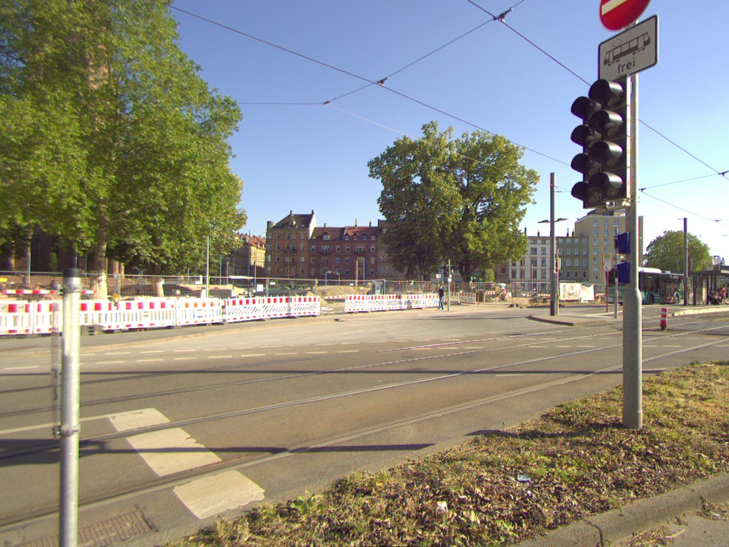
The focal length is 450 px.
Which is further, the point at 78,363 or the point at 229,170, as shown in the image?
the point at 229,170

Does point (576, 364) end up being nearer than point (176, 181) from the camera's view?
Yes

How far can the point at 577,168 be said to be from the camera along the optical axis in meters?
4.39

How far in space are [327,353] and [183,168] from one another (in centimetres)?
2070

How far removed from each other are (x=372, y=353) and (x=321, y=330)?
5687 millimetres

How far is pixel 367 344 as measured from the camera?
35.9ft

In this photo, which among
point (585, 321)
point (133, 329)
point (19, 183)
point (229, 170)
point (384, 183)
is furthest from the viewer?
point (384, 183)

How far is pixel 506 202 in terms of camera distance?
52034 millimetres

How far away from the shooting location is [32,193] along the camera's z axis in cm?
2607

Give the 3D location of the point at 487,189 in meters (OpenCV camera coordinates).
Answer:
(14.62, -9.50, 52.37)

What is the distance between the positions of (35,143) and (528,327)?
24.7 meters

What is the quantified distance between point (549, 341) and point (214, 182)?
24.7 metres

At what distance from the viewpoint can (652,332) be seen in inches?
555

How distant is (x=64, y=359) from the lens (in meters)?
9.15

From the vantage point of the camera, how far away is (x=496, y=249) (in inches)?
2106

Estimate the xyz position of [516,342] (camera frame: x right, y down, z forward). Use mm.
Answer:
(4037, 1740, 11637)

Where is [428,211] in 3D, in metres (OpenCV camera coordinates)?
(7.20, -6.62, 49.90)

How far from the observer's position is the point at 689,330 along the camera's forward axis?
14.5m

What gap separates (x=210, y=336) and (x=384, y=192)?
4669 cm

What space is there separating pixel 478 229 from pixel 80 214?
124 feet

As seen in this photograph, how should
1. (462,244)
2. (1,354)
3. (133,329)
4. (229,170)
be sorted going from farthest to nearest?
(462,244), (229,170), (133,329), (1,354)

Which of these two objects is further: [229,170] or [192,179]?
[229,170]

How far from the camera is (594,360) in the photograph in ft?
28.6
